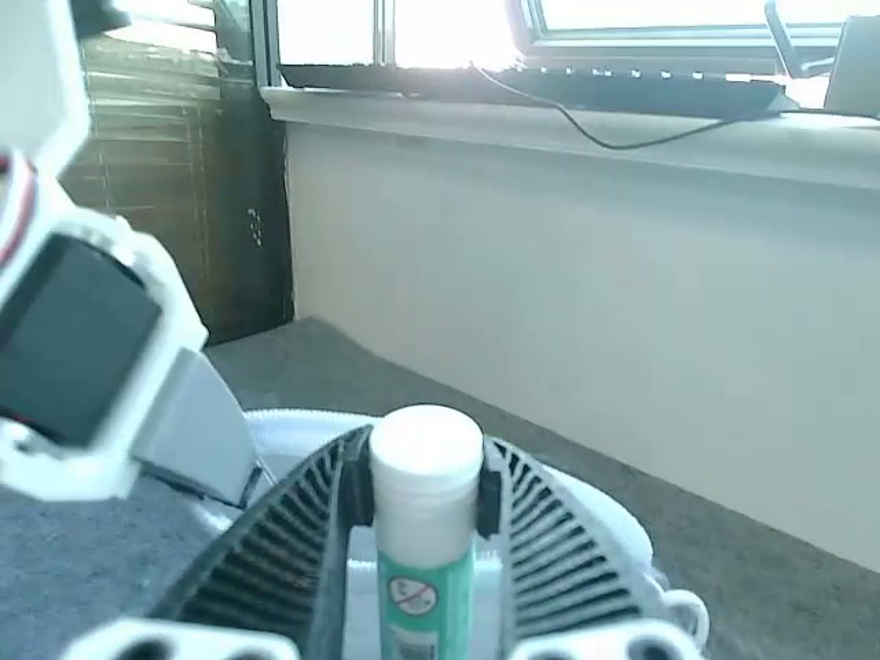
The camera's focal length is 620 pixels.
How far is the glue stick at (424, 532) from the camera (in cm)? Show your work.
Real span ≈ 1.9 cm
Edges: (376, 532), (473, 532)
Span in pixels = 473 − 376 = 97 px
Depth = focal length × real span / span in pixels = 620 × 1.9 / 97 = 12.1 cm
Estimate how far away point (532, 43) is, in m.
0.840
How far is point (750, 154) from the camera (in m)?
0.370
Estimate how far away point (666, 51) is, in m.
0.786
